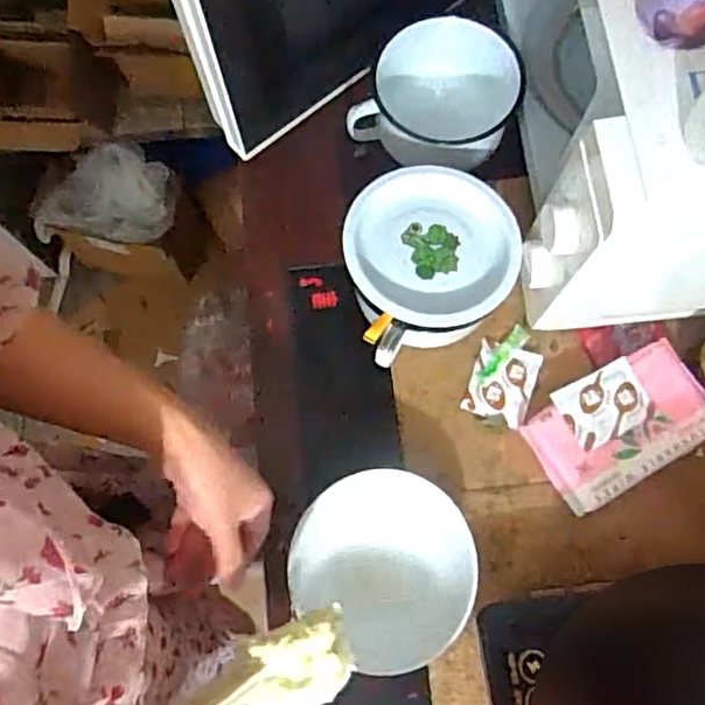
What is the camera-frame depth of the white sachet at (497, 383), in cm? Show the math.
Edges: (520, 325), (488, 422)
True size across the view ≈ 9.8 cm
Apparent size = √((520 - 488)² + (422 - 325)²) = 102 px
Focal length ≈ 700 px
Distance = focal length × true size / apparent size = 700 × 9.8 / 102 = 67.3 cm
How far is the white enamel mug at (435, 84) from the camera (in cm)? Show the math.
Edges: (478, 22), (399, 166)
True size across the view ≈ 17.1 cm
Apparent size = √((478 - 399)² + (166 - 22)²) = 164 px
Distance = focal length × true size / apparent size = 700 × 17.1 / 164 = 73.0 cm
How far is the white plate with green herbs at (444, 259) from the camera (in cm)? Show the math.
Edges: (342, 249), (522, 249)
True size across the view ≈ 15.9 cm
Apparent size = 522 - 342 = 180 px
Distance = focal length × true size / apparent size = 700 × 15.9 / 180 = 61.8 cm
